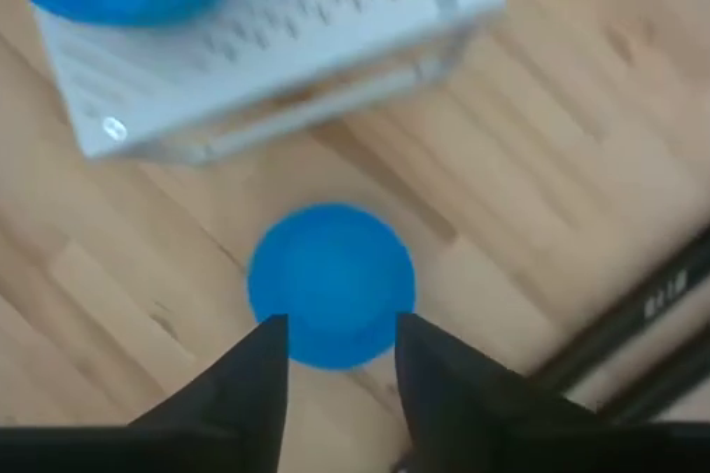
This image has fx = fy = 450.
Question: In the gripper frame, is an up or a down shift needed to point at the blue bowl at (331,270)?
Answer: down

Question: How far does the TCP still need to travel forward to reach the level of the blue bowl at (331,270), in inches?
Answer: 9.4in

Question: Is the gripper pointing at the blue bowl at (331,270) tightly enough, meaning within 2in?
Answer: no

